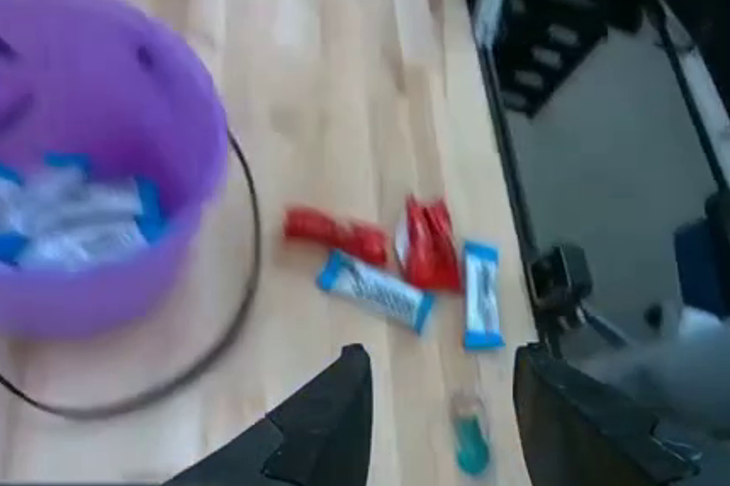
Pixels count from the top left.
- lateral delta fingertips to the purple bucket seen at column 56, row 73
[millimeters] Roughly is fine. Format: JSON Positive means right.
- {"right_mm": -217}
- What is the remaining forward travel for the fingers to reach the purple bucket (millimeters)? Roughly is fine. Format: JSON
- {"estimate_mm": 255}
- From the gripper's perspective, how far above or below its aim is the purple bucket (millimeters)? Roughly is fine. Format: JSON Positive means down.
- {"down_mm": -56}
